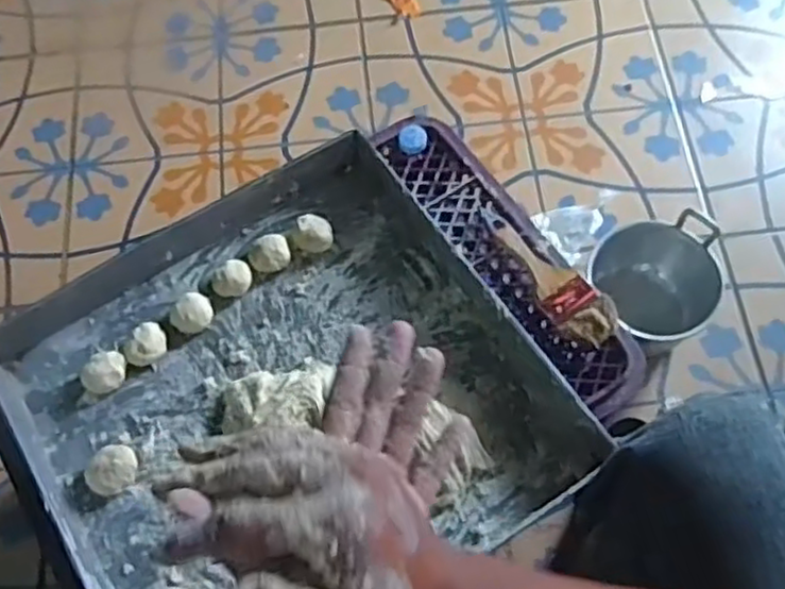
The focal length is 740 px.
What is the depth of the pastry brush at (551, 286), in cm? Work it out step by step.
Edges: (480, 213), (618, 328)
Actual span across the view: about 18.8 cm
Span in the image = sqrt((618 - 480)^2 + (328 - 213)^2) = 180 px
Depth = focal length * actual span / span in the image = 740 * 18.8 / 180 = 77.3 cm
